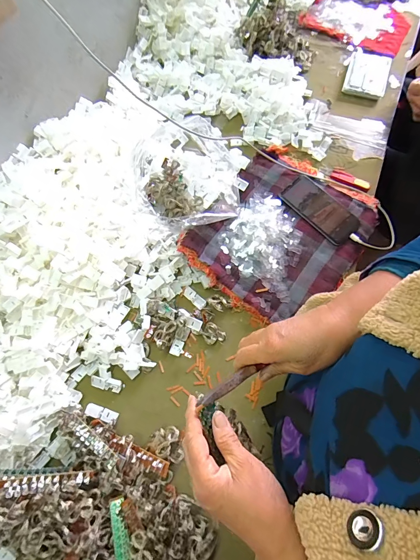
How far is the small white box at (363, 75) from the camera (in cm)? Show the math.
Edge pixels: (373, 54), (361, 97)
True size across the view ~ 11.2 cm
Size in the image = sqrt((373 - 361)**2 + (97 - 54)**2) = 45 px
Focal length ~ 310 px
Depth = focal length * true size / size in the image = 310 * 11.2 / 45 = 77.2 cm
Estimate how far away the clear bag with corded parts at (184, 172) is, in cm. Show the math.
Edge pixels: (133, 160), (248, 160)
True size across the view ~ 23.5 cm
Size in the image = 248 - 133 = 115 px
Depth = focal length * true size / size in the image = 310 * 23.5 / 115 = 63.3 cm
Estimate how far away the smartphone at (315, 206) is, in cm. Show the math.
Edge pixels: (291, 184), (350, 235)
True size across the view ~ 15.7 cm
Size in the image = sqrt((350 - 291)**2 + (235 - 184)**2) = 78 px
Depth = focal length * true size / size in the image = 310 * 15.7 / 78 = 62.4 cm
